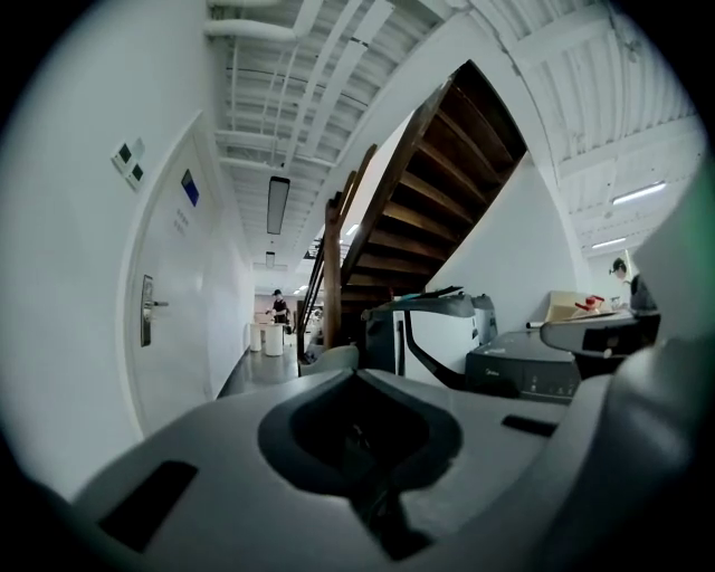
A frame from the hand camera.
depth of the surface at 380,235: 150cm.
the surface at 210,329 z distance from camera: 139cm.
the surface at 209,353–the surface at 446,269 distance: 284cm.
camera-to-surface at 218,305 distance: 164cm.
